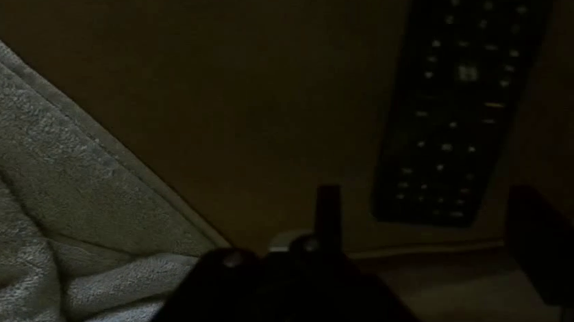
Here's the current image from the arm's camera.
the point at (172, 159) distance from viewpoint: 29 centimeters
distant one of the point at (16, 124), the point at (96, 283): the point at (96, 283)
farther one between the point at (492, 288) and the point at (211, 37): the point at (492, 288)
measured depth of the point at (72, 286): 33 centimeters
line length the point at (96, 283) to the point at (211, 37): 18 centimeters
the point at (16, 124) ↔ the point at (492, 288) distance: 30 centimeters
